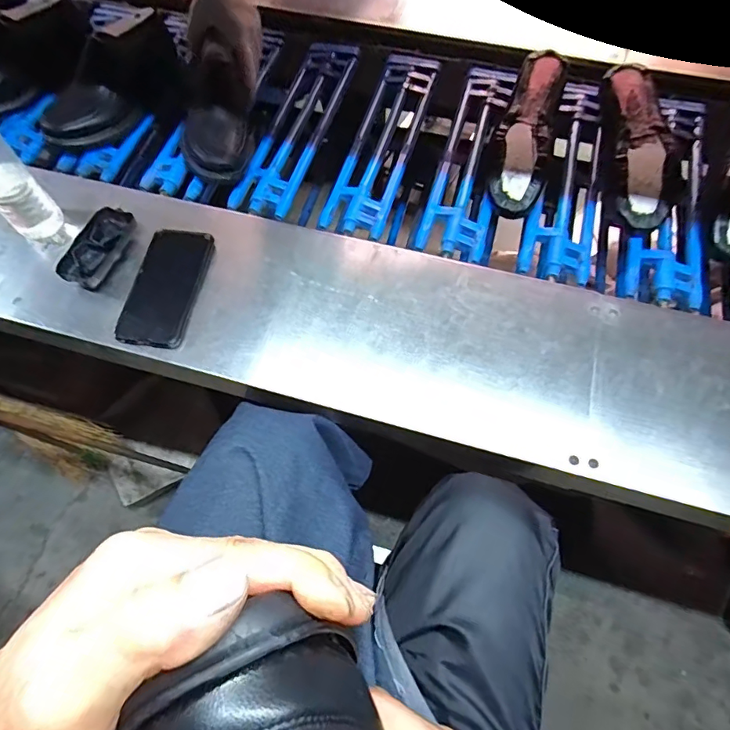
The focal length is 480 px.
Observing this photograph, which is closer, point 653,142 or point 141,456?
point 653,142

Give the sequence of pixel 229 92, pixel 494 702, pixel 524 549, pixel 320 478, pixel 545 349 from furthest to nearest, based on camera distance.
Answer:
1. pixel 229 92
2. pixel 545 349
3. pixel 320 478
4. pixel 524 549
5. pixel 494 702

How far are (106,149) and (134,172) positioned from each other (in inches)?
1.91

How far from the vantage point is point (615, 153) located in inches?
26.58

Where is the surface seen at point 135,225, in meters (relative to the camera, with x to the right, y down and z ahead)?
(-0.300, -0.182, 0.628)

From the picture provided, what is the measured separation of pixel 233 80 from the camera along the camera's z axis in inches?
29.36

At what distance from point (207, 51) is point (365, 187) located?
310mm

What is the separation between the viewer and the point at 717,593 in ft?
3.674

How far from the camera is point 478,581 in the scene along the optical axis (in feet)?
1.371

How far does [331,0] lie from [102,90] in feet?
1.909

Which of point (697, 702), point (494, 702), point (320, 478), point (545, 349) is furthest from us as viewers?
point (697, 702)

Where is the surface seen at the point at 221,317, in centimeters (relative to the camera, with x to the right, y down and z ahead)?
(-17.4, -5.7, 58.0)

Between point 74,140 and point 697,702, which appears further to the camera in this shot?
point 697,702

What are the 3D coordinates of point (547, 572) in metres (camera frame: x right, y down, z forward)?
(0.173, 0.196, 0.453)

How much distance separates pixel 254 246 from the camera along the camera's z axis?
63.1cm

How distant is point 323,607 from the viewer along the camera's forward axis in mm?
165

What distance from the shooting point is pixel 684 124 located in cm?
78.0

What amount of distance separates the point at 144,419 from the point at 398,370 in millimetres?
1026

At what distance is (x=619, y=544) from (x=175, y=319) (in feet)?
3.941

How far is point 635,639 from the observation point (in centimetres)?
112.8

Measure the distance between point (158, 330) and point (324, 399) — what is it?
8.50 inches

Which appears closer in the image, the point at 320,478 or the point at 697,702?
the point at 320,478

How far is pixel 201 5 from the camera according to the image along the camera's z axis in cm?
72.0
